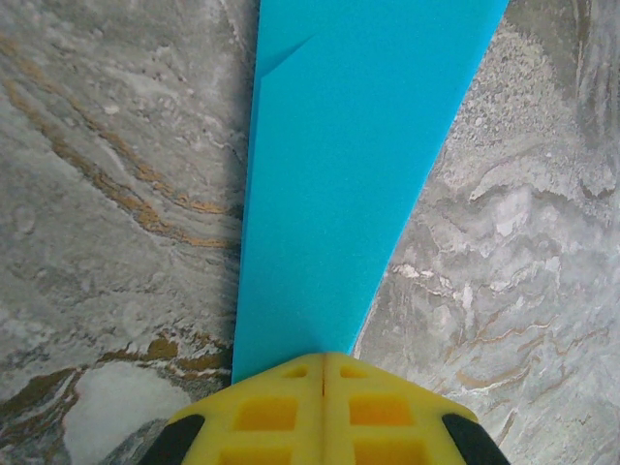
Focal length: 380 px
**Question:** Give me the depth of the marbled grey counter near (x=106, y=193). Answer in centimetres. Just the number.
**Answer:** 6.4

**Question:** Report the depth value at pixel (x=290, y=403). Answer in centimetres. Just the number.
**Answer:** 7.0

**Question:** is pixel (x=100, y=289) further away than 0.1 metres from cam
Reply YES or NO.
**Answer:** NO

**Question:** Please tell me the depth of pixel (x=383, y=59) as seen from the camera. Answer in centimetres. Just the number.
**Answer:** 8.0

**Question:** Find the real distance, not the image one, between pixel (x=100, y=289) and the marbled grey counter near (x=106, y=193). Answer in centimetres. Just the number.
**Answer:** 1.7

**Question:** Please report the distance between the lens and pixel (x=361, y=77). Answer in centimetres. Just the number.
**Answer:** 7.8

